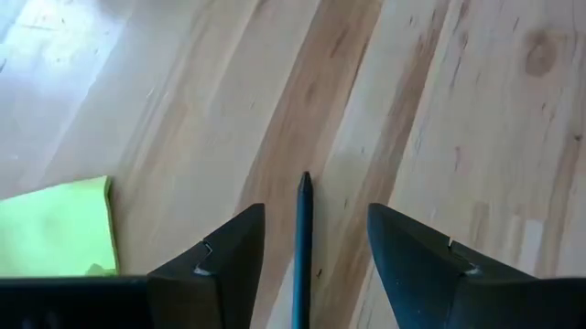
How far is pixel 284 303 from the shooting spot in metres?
0.176

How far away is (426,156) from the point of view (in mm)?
188

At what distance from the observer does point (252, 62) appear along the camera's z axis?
21.0 centimetres

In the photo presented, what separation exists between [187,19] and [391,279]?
22.6 centimetres

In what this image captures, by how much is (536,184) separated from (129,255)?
258mm

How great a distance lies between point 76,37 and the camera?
226 mm

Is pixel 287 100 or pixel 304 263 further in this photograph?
pixel 287 100

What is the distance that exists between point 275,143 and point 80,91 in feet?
0.496

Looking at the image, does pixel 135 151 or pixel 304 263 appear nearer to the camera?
pixel 304 263

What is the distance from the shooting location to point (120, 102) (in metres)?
0.211

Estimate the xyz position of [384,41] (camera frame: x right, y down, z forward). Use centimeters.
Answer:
(6.2, -8.8, 20.6)

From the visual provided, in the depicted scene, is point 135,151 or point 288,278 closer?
point 288,278

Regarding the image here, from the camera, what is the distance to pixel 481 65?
0.198 metres

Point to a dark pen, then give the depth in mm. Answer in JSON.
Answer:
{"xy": [304, 247], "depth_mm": 177}

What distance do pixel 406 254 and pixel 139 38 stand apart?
9.34 inches

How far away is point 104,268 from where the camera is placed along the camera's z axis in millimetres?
180

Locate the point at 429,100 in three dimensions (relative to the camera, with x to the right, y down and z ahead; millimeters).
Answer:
(89, -45, 196)

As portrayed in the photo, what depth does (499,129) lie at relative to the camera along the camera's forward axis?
0.188 meters
